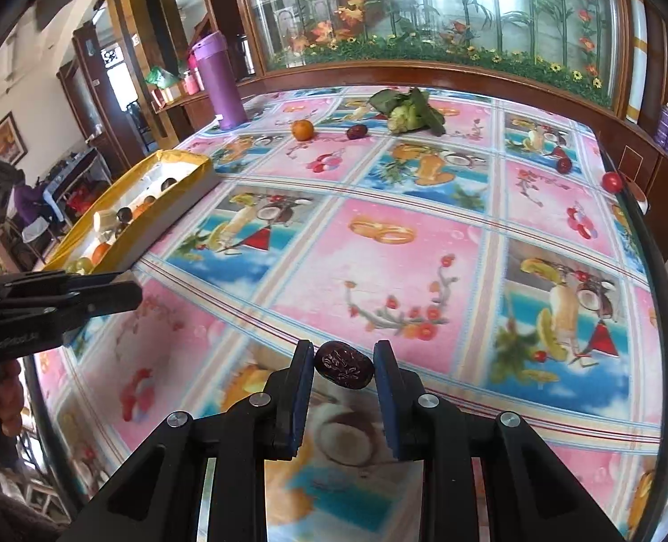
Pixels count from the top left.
- distance from pixel column 499, row 259 to the dark wrinkled date at column 343, row 370 (millimeters): 142
- pixel column 499, row 259 camera depth (millimeters): 177
- measured depth of the dark wrinkled date at column 343, row 370 (millimeters): 117
